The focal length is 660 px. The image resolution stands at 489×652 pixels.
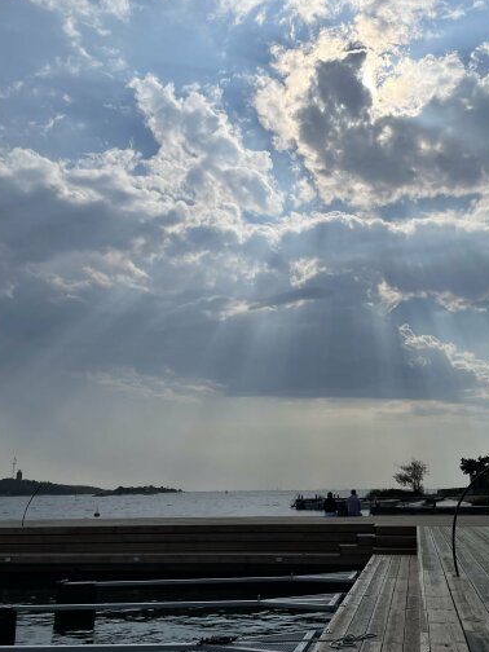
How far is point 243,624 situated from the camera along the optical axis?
13.7 m

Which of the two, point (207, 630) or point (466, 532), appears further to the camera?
point (466, 532)

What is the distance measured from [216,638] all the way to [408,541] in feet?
28.4

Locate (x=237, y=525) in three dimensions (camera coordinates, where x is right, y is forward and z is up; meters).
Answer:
(-0.20, 20.05, -6.08)

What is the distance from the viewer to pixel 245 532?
19830 millimetres

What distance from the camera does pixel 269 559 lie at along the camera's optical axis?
18154mm

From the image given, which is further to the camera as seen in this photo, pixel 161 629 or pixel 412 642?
pixel 161 629

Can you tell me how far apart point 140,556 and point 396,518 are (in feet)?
36.5

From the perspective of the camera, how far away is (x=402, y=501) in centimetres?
7562

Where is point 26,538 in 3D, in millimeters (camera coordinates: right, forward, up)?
(-6509, 20003, -6388)

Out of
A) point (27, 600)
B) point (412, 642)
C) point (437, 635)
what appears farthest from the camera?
point (27, 600)

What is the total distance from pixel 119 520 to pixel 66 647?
13220 millimetres

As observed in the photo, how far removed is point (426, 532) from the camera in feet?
53.4

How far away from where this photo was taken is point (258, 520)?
22.3 meters

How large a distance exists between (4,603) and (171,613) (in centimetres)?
476

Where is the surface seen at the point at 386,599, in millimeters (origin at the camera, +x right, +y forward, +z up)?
(2108, 9756, -4070)

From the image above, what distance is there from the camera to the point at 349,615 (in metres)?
8.54

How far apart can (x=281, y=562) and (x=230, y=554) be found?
59.0 inches

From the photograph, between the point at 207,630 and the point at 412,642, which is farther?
the point at 207,630

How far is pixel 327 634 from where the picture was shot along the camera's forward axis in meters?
7.43

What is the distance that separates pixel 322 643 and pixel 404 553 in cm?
1018

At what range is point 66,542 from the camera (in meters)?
19.6

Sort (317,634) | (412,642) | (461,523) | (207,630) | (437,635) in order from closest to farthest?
(437,635), (412,642), (317,634), (207,630), (461,523)
